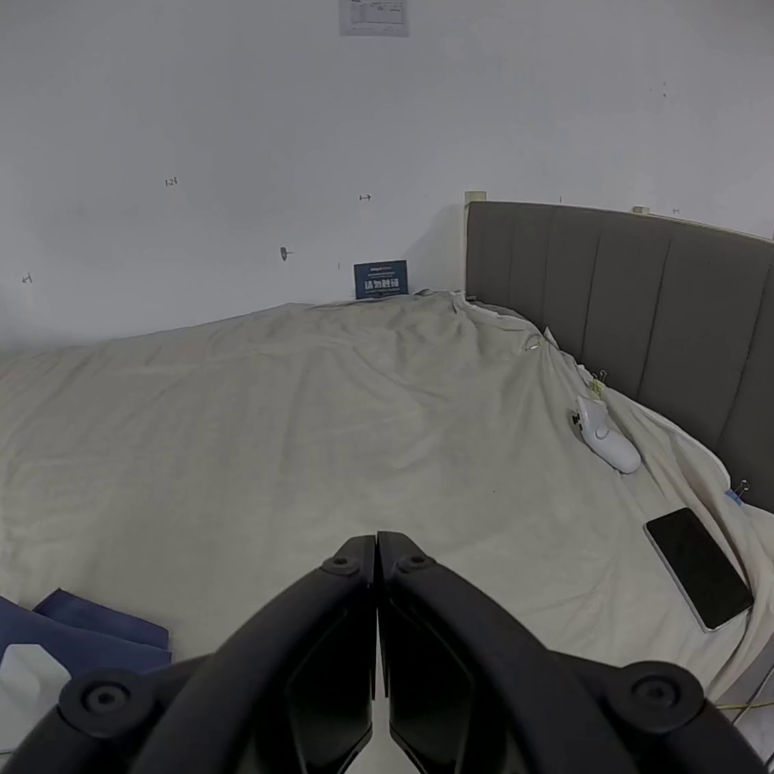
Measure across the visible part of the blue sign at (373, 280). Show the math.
Actual span: about 17.3 cm
Opposite edges: (355, 282), (406, 277)
Apparent span = sqrt((406 - 355)^2 + (282 - 277)^2) = 51 px
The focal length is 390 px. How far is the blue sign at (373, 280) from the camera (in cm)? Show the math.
Depth = focal length * actual span / apparent span = 390 * 17.3 / 51 = 132.3 cm
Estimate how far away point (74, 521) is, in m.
0.37
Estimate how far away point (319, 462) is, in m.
0.49
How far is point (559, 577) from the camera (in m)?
0.31
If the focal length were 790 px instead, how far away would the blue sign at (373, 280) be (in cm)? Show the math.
Depth = focal length * actual span / apparent span = 790 * 17.3 / 51 = 268.0 cm
